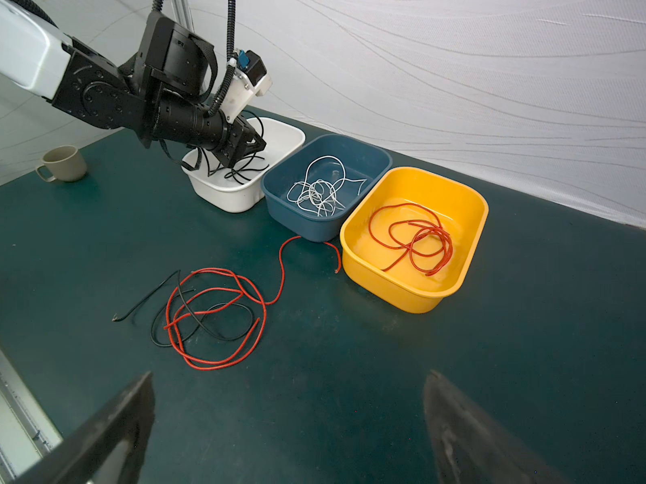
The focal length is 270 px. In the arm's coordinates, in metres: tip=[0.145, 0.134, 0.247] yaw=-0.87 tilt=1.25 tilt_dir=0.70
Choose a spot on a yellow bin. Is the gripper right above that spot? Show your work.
Yellow bin: pixel (403, 286)
Spot straight below the gripper: (288, 472)
Offset right in the picture ≈ 0.140 m
Offset up in the picture ≈ 0.157 m
Picture right, in the arm's axes = (cos(yaw), sin(yaw)) = (cos(-0.87), sin(-0.87)) = (0.645, -0.764)
Picture up, in the arm's axes = (-sin(yaw), cos(yaw)) = (0.764, 0.645)
Move = offset right * picture right + offset up * picture up = 0.140 * (0.645, -0.764) + 0.157 * (0.764, 0.645) = (0.210, -0.006) m
Target = tip + move = (0.145, 0.134) + (0.210, -0.006) = (0.355, 0.128) m
Distance to move = sqrt(0.210^2 + (-0.006)^2) = 0.210 m
Lined up (within 0.02 m)? 0.210 >= 0.02, so no
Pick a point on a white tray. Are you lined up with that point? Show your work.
White tray: pixel (233, 197)
Spot straight below the gripper: (288, 472)
Offset right in the picture ≈ -0.092 m
Offset up in the picture ≈ 0.347 m
Picture right, in the arm's axes = (cos(yaw), sin(yaw)) = (cos(-0.87), sin(-0.87)) = (0.645, -0.764)
Picture up, in the arm's axes = (-sin(yaw), cos(yaw)) = (0.764, 0.645)
Move = offset right * picture right + offset up * picture up = -0.092 * (0.645, -0.764) + 0.347 * (0.764, 0.645) = (0.206, 0.294) m
Target = tip + move = (0.145, 0.134) + (0.206, 0.294) = (0.351, 0.428) m
Distance to move = sqrt(0.206^2 + 0.294^2) = 0.359 m
Lined up (within 0.02 m)? 0.359 >= 0.02, so no
